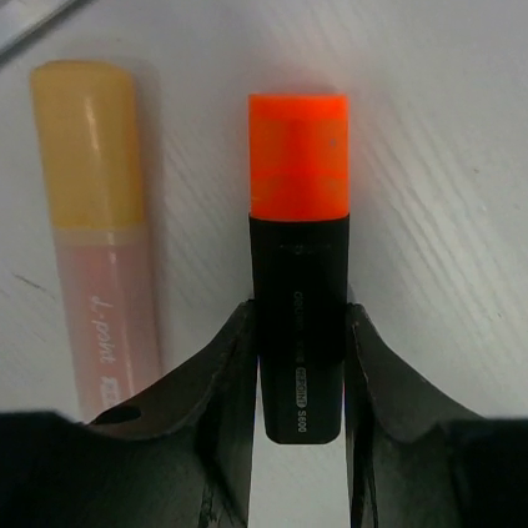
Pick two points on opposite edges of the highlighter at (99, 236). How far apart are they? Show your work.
Real size ≈ 2.3 cm
Edges: (55, 243), (145, 230)
Apparent size = sqrt((145 - 55)^2 + (243 - 230)^2) = 91 px
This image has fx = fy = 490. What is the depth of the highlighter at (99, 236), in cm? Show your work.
Distance from the camera = focal length * real size / apparent size = 490 * 2.3 / 91 = 12.4 cm
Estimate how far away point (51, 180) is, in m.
0.121
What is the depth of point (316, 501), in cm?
17.1
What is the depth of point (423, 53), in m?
0.134
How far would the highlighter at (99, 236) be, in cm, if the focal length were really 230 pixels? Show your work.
Distance from the camera = focal length * real size / apparent size = 230 * 2.3 / 91 = 5.8 cm
